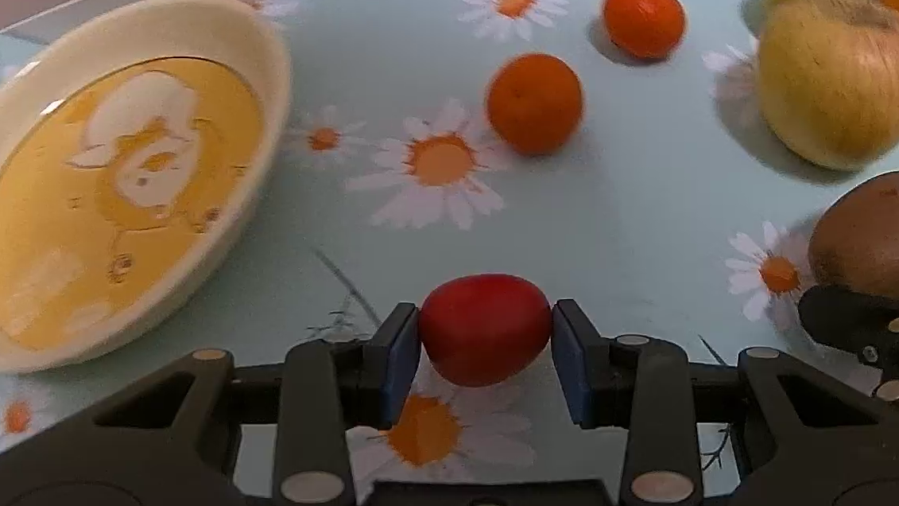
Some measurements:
Q1. Once the photo is flipped top to bottom, which side of the frame holds the kiwi at (x=892, y=246), left or right?
[A] right
[B] left
A1. [A] right

Q2. To centre the kiwi at (x=892, y=246) by extending the frame, which side should I extend, right or left?
[A] left
[B] right
A2. [B] right

Q3. Suppose the photo is turned upside down. Does the small red fruit at (x=486, y=353) end up nearer the top than the kiwi at (x=892, y=246)?
[A] yes
[B] no
A3. [A] yes

